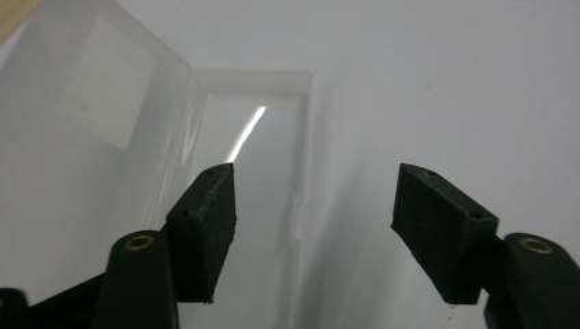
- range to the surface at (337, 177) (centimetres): 16
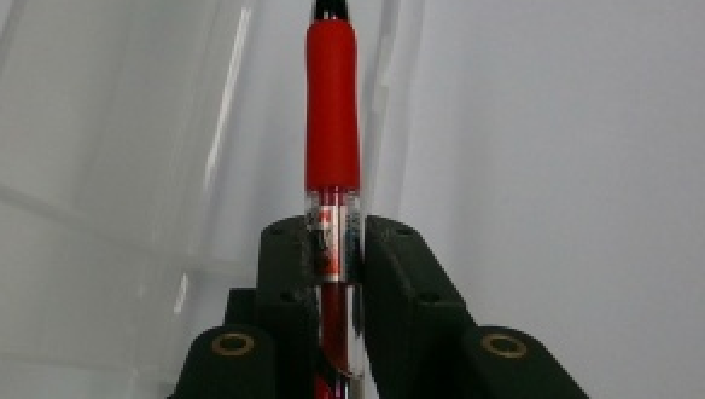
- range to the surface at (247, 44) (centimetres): 23
